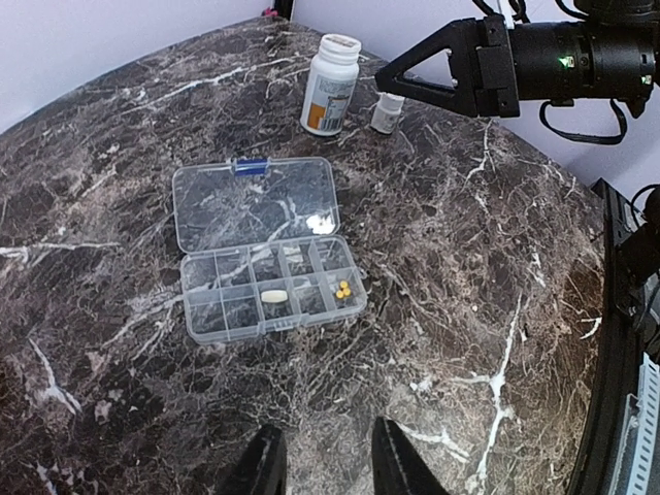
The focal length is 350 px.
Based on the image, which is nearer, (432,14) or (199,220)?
(199,220)

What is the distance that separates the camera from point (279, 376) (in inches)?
8.84

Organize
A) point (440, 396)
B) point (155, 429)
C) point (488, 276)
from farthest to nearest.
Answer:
point (488, 276) > point (440, 396) > point (155, 429)

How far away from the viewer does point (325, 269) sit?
0.276m

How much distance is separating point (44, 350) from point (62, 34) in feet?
1.323

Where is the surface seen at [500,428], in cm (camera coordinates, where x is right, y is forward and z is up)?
(13.8, 22.5, -13.8)

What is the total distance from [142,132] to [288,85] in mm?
201

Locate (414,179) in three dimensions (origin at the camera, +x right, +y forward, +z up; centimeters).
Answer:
(9.9, 36.6, 7.4)

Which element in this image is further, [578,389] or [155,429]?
[578,389]

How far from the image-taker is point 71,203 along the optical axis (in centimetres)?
26.7

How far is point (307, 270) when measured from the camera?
27.4 centimetres

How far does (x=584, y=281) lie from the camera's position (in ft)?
1.096

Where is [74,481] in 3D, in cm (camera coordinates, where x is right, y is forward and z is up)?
(-15.6, 15.2, -14.7)

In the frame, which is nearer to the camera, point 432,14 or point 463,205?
point 463,205

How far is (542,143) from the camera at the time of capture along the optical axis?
0.538m

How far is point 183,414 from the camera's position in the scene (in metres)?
0.197

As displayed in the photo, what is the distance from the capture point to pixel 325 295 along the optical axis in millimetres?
264

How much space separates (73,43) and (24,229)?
289 millimetres

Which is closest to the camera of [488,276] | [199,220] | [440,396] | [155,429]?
[155,429]

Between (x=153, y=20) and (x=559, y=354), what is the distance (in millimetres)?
687

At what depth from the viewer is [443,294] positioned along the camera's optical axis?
0.288m

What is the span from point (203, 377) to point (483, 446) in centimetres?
20.6
